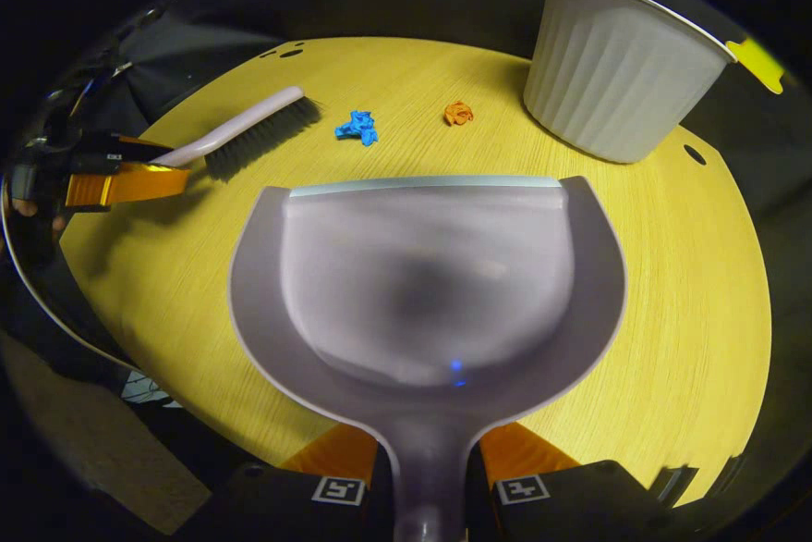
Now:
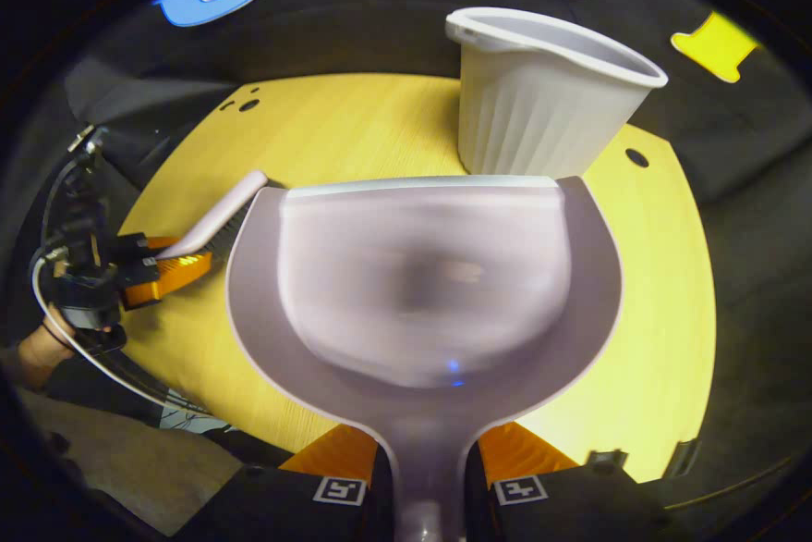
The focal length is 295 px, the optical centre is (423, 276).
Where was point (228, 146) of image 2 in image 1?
[261, 80]
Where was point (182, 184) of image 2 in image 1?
[193, 114]
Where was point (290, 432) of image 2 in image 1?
[242, 412]
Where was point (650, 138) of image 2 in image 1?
[701, 141]
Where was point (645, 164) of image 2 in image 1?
[702, 162]
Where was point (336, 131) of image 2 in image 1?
[385, 74]
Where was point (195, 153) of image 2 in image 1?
[223, 86]
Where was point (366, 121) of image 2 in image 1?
[420, 70]
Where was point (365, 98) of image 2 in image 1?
[420, 55]
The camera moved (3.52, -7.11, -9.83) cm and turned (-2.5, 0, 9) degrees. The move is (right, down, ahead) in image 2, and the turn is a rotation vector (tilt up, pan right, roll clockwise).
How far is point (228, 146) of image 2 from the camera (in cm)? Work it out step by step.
Same point in image 1: (261, 80)
Lens distortion: too large to triangulate
Estimated depth ≈ 43.6 cm
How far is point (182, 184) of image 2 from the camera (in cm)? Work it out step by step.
Same point in image 1: (193, 114)
Lens distortion: too large to triangulate
Estimated depth ≈ 40.6 cm
